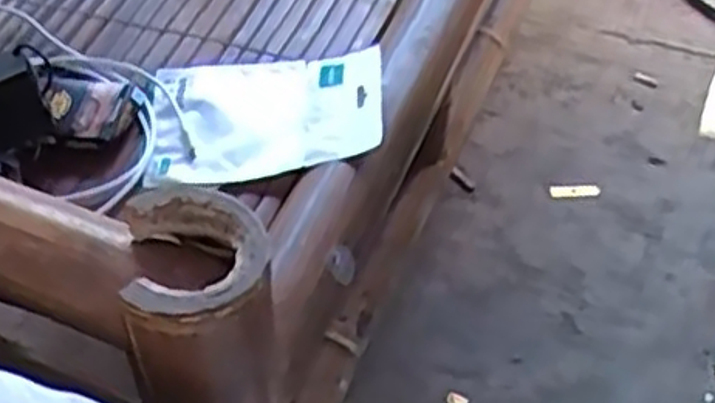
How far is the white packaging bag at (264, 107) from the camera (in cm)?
76.9
